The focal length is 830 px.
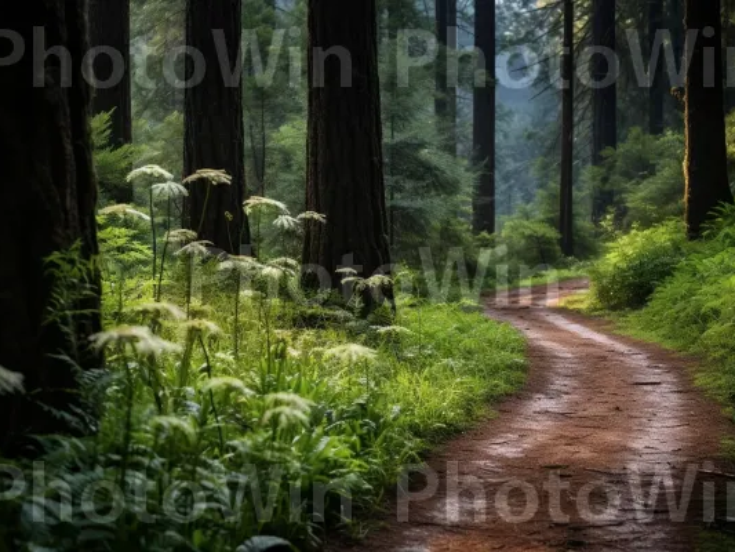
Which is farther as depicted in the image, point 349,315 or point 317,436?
point 349,315

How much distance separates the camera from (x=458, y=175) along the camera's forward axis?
58.6 feet

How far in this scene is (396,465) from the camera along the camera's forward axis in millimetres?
5530

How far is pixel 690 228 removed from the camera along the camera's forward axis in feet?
49.0

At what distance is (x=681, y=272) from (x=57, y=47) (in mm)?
11145

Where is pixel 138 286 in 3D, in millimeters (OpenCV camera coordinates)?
(-2252, 102, 8173)

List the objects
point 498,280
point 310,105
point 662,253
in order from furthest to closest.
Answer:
point 498,280
point 662,253
point 310,105

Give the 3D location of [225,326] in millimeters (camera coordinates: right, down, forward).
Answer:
(-1365, 484, 7975)

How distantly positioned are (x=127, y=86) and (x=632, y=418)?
954 cm

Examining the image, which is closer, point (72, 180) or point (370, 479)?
point (72, 180)

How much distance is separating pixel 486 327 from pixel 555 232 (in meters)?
15.7

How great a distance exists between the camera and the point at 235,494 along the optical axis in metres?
4.20

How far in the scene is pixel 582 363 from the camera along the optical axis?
1012cm

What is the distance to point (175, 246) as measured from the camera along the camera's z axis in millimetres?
11786

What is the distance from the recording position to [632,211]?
75.6ft

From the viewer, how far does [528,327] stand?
44.4 feet

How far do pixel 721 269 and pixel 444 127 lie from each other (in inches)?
493

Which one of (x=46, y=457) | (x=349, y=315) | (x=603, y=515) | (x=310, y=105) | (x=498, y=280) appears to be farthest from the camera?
(x=498, y=280)

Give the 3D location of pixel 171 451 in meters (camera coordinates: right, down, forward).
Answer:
(-0.98, 0.88, 4.16)

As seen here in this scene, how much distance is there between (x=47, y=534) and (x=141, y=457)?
70cm

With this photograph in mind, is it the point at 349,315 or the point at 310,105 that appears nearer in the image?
the point at 349,315

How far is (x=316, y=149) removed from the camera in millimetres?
9989

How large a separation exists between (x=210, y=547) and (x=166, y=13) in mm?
18595
